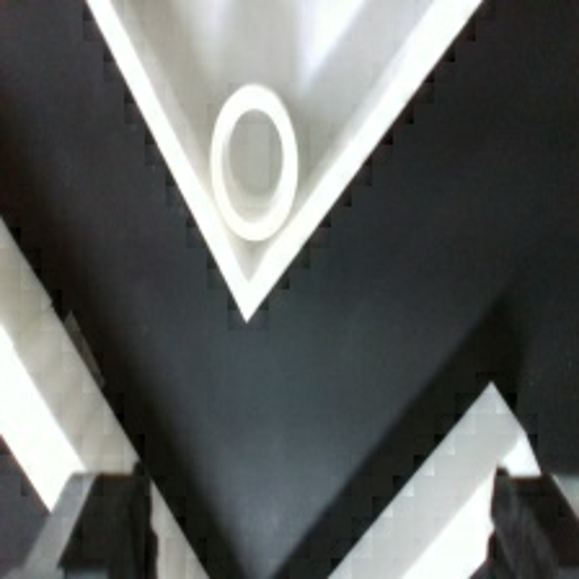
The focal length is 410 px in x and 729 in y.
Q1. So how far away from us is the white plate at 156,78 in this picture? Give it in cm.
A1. 15.7 cm

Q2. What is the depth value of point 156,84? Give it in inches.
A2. 6.1 in

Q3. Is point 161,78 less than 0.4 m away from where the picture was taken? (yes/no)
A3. yes

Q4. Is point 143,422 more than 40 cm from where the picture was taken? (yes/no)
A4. no

